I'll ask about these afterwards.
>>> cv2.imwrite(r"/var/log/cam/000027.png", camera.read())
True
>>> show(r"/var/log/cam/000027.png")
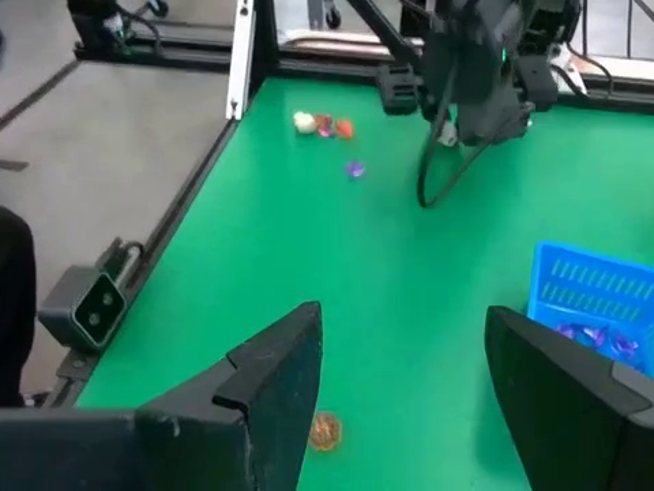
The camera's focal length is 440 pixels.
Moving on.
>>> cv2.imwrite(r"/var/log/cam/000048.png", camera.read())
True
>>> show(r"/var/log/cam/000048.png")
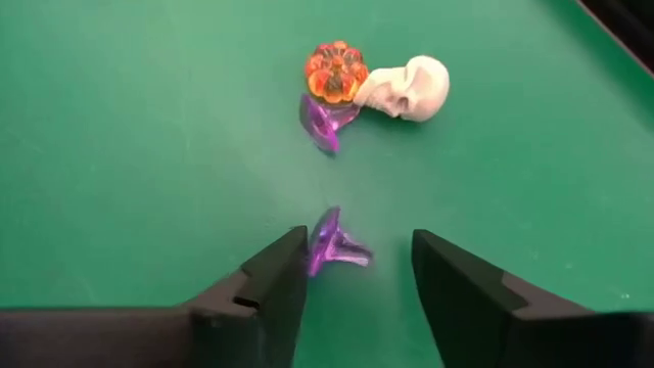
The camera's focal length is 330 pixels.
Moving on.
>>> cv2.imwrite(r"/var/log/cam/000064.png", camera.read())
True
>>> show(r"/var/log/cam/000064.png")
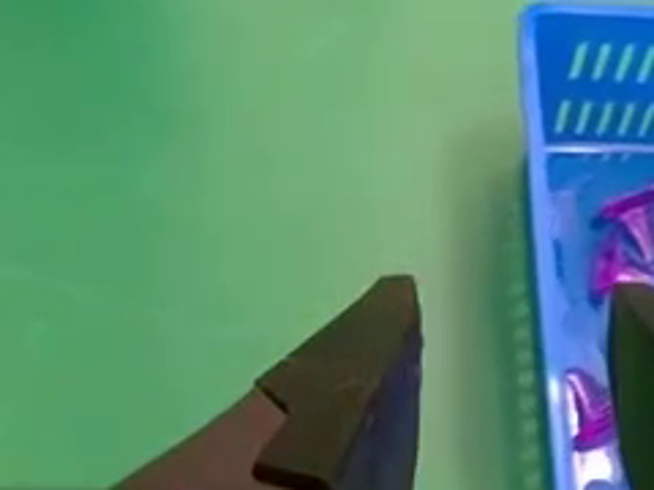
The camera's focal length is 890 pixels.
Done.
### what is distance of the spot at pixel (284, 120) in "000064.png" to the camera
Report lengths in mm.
293

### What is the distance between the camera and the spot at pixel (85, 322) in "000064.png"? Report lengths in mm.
266

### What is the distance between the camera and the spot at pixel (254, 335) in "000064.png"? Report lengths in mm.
263

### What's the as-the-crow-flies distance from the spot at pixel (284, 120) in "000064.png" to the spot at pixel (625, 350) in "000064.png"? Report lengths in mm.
210

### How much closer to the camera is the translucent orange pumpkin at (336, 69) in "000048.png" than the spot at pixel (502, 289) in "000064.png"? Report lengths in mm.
141

